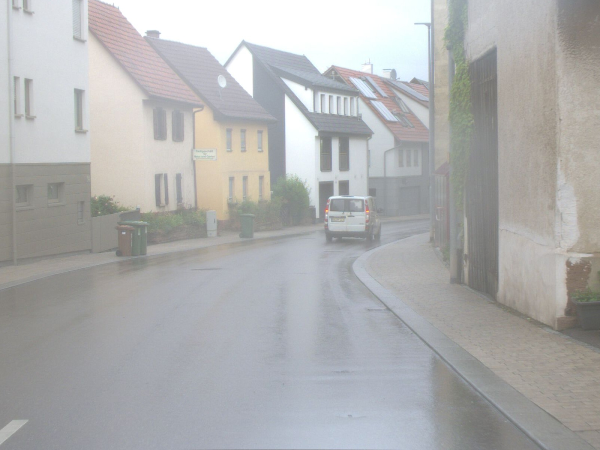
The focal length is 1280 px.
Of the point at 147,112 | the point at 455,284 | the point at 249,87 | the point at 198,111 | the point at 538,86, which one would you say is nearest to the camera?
the point at 538,86

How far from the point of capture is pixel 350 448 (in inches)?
323

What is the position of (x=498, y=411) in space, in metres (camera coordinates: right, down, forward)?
(1.50, 1.40, 9.74)

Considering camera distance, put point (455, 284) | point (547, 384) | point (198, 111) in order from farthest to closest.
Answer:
point (198, 111) > point (455, 284) > point (547, 384)

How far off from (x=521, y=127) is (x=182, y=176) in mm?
37134

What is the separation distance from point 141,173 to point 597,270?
37.3m

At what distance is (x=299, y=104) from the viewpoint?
78.6 m

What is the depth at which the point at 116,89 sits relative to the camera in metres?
50.6

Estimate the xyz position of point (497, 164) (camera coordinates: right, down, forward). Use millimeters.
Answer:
(3152, -961, 20507)

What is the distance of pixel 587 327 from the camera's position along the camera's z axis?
47.5 feet

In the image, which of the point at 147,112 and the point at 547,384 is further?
the point at 147,112

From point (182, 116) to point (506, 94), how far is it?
35692 millimetres

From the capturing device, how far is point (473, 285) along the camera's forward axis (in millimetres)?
23181

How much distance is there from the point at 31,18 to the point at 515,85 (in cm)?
1897

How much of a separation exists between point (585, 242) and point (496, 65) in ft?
20.0

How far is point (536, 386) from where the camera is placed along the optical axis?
10.8 m

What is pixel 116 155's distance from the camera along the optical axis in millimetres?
50728

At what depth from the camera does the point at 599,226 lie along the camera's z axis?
576 inches

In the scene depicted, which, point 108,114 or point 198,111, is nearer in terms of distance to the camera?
point 108,114

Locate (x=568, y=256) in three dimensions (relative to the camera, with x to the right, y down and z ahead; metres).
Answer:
(3.04, 0.35, 14.60)

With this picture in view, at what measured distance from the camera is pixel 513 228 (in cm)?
1899

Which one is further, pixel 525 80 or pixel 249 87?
pixel 249 87

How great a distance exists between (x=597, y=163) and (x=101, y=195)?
2814cm
